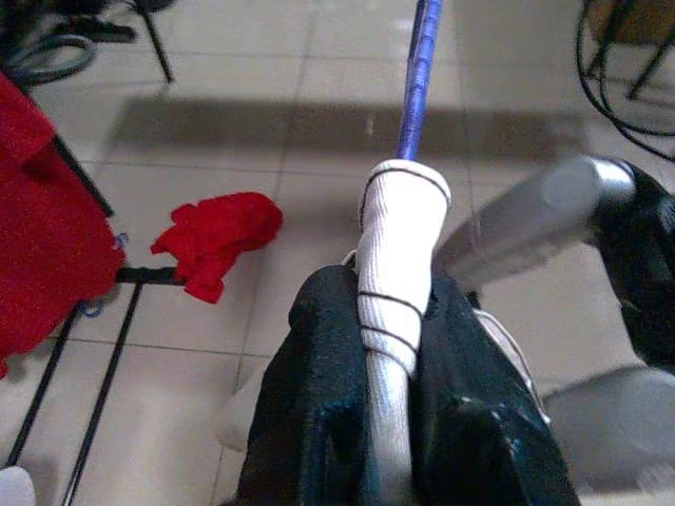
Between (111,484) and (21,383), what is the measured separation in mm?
323

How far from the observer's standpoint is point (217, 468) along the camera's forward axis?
0.853m

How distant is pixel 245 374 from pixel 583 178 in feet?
2.576

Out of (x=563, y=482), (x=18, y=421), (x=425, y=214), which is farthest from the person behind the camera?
(x=18, y=421)

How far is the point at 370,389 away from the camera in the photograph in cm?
6.4

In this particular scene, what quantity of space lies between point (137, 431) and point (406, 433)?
3.285ft

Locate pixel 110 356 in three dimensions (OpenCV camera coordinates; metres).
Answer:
(-0.531, 0.234, 0.963)

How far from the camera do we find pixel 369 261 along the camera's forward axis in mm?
74

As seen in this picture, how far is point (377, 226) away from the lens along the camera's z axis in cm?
7.9

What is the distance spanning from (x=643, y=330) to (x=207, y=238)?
93.5 centimetres

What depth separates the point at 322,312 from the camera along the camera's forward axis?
0.219ft

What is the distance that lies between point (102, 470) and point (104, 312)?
13.75 inches

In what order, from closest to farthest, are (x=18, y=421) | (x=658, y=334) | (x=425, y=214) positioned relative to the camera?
1. (x=425, y=214)
2. (x=658, y=334)
3. (x=18, y=421)

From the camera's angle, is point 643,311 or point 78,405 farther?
point 78,405

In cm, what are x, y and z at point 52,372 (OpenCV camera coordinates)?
(-65.4, 26.6, 94.7)

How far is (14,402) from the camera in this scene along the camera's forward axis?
0.921m

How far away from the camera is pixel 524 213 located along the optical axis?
0.439m

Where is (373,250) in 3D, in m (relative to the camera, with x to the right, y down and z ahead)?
(0.006, -0.001, 0.076)

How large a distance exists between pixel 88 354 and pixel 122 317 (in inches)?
4.22

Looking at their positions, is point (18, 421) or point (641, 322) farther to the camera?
point (18, 421)

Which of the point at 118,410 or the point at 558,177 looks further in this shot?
the point at 118,410

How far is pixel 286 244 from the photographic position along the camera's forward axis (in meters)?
1.100

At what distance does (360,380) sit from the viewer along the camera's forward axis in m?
0.058
